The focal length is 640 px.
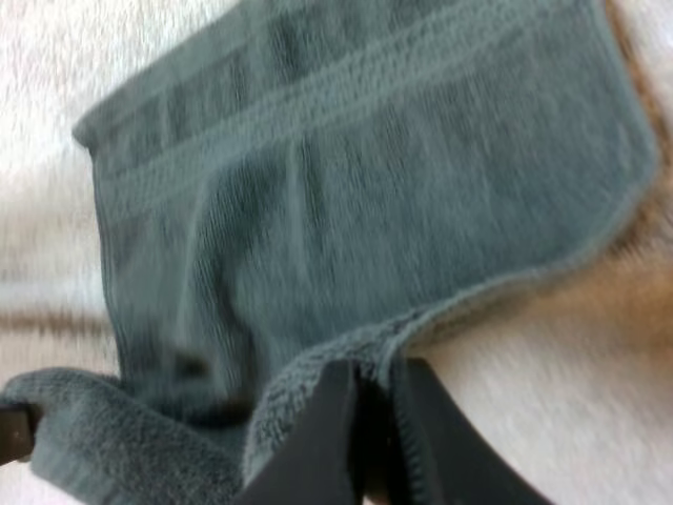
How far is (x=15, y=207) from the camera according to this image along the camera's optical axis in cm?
38.8

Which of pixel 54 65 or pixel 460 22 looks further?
pixel 54 65

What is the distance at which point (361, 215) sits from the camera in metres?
0.26

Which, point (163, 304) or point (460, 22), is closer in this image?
point (460, 22)

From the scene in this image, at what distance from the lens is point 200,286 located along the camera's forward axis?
29.7 centimetres

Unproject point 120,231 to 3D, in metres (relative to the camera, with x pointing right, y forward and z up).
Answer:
(-0.118, 0.340, 0.016)

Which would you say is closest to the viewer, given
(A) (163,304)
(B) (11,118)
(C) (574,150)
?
(C) (574,150)

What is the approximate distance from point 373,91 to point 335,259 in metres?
0.07

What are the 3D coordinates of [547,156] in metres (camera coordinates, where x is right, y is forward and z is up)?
(0.073, 0.232, 0.038)

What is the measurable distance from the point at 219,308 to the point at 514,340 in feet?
0.43

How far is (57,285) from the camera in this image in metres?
0.37

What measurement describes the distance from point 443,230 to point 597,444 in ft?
0.31

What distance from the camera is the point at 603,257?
0.23 m

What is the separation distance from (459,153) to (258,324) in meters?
0.11

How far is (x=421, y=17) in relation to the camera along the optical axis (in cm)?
25.5

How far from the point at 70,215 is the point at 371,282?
7.71 inches

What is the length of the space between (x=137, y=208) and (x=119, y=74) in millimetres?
74

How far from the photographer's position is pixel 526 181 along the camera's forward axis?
9.24 inches

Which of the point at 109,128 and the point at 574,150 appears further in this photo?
the point at 109,128

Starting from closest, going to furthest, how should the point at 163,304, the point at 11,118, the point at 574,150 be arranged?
the point at 574,150 < the point at 163,304 < the point at 11,118

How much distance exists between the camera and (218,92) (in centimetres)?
30.8

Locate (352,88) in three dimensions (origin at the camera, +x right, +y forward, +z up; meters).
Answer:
(0.004, 0.271, 0.073)

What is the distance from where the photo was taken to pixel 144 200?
1.077 feet
